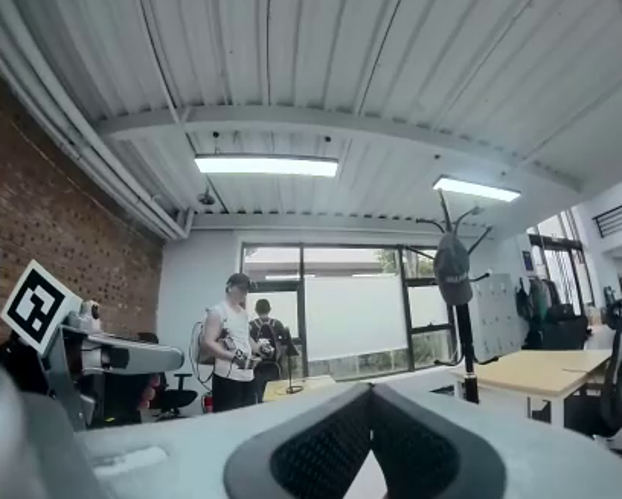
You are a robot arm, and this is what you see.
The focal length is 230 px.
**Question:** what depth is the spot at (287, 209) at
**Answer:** 340 cm

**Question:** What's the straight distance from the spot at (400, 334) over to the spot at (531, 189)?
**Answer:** 303 cm

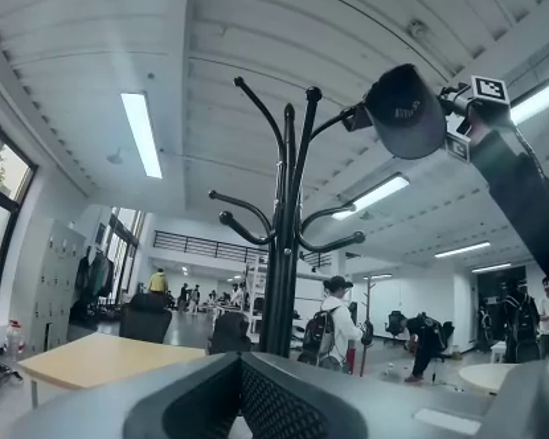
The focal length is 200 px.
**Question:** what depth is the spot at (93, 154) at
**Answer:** 209 cm

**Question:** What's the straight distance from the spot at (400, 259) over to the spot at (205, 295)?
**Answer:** 500 cm

